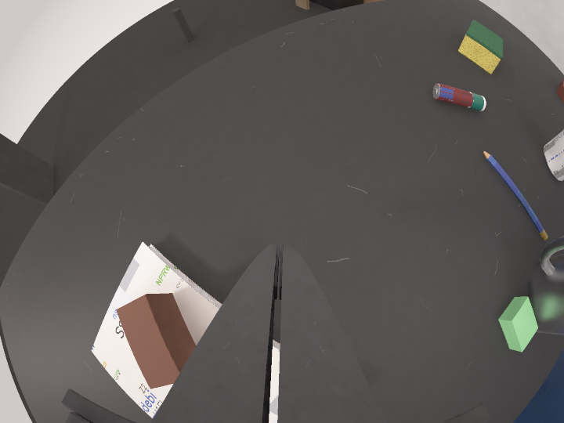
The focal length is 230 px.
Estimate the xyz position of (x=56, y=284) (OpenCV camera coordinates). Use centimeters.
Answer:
(-27.8, 9.1, 17.7)

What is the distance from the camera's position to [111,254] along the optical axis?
0.18 meters

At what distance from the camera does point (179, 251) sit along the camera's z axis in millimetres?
170

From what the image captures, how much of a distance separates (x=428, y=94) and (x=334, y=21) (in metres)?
0.17

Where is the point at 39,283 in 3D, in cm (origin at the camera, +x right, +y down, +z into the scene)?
(-33.9, 10.1, 18.1)

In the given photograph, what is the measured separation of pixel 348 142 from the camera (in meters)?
0.18

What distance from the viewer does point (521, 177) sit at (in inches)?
5.89

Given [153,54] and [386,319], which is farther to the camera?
[153,54]

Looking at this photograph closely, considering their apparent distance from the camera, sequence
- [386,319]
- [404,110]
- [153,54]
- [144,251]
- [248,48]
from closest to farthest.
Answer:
[386,319]
[144,251]
[404,110]
[248,48]
[153,54]

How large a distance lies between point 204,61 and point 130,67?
1.06m

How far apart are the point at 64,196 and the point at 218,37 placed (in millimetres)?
2161

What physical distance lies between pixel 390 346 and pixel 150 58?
8.951 ft

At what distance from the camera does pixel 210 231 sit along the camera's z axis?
172 mm

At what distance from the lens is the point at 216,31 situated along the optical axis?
5.581 ft

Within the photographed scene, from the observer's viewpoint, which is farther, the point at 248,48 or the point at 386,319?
the point at 248,48

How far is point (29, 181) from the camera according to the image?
1119mm

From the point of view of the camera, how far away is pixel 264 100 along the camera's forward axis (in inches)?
8.02

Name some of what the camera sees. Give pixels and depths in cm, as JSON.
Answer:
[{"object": "battery", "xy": [458, 97], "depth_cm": 16.8}, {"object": "pencil", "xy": [517, 194], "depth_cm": 14.2}, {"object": "block", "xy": [157, 337], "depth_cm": 10.9}, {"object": "sponge", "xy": [478, 48], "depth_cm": 17.7}]
